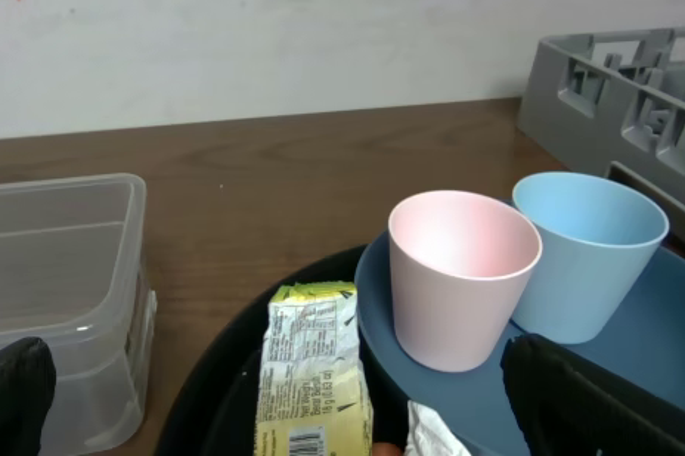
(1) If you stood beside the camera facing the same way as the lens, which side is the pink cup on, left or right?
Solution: Right.
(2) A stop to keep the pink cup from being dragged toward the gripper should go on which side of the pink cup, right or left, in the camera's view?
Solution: Left.
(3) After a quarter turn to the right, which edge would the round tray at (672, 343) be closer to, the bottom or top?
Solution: Bottom.
